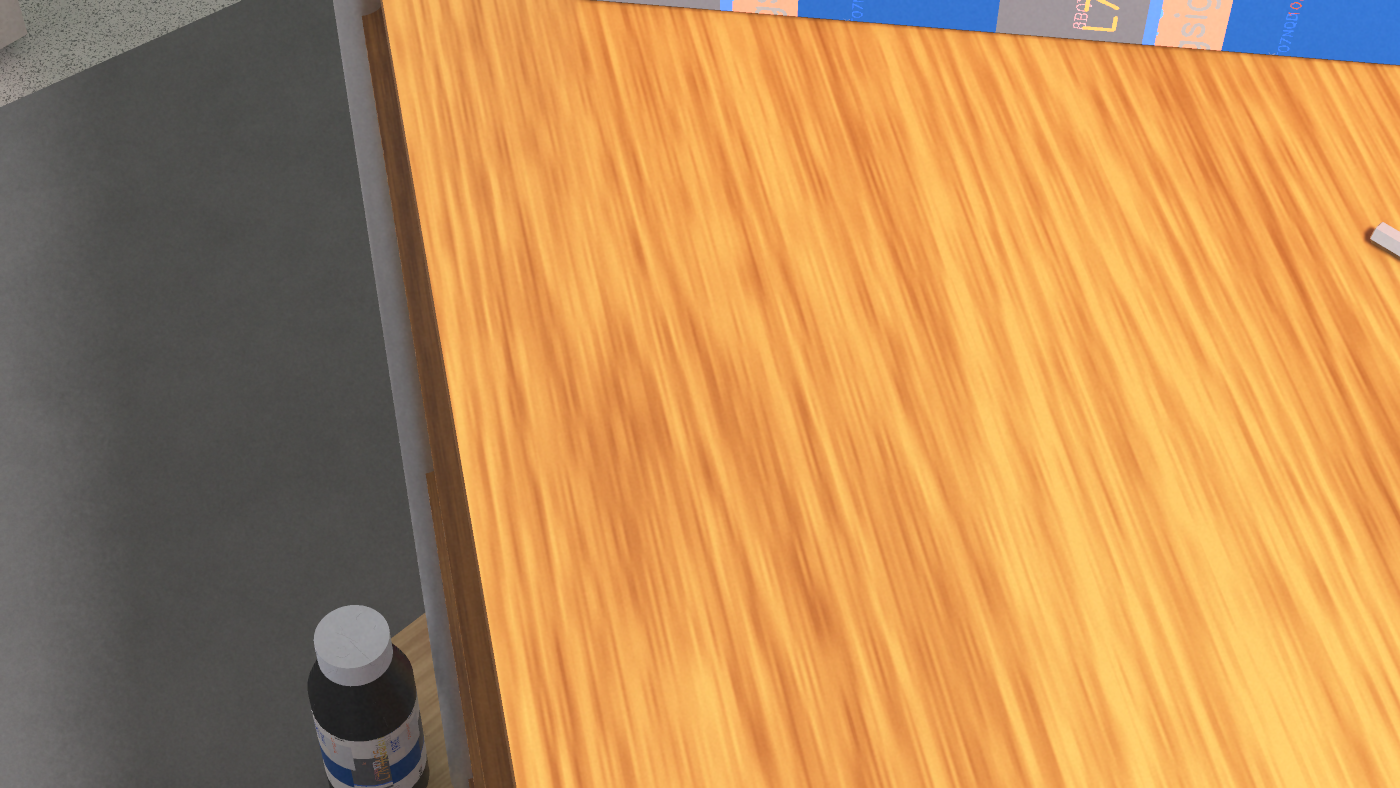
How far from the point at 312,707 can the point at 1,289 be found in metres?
0.363

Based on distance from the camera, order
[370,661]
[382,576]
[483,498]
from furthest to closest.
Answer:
[382,576], [370,661], [483,498]

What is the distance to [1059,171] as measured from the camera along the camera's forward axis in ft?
1.055

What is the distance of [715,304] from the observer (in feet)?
1.003

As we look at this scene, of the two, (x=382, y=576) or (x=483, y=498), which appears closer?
(x=483, y=498)

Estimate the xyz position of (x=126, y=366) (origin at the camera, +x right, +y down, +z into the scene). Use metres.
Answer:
(-0.285, -0.014, 1.152)

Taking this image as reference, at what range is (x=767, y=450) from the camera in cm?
29.0

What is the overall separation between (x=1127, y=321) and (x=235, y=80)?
104.2 cm

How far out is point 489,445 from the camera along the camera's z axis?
29.0cm

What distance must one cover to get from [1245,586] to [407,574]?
82.3 centimetres

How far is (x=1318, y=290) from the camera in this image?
308 mm

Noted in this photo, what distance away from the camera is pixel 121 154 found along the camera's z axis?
1247 millimetres

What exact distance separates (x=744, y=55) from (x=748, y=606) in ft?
0.316

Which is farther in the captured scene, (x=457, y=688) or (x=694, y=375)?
(x=457, y=688)

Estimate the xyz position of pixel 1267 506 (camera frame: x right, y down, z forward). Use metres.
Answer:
(0.070, 0.014, 0.285)

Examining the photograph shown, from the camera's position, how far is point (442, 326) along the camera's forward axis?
0.303m

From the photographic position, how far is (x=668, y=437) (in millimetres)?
291

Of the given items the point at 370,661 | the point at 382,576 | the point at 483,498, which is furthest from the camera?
the point at 382,576

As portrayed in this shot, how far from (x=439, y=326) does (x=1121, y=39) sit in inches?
4.32

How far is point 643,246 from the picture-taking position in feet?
1.024

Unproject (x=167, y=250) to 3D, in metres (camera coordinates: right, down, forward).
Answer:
(-0.276, -0.074, 1.202)

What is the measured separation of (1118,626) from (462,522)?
0.293 meters

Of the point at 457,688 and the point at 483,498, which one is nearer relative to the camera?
the point at 483,498
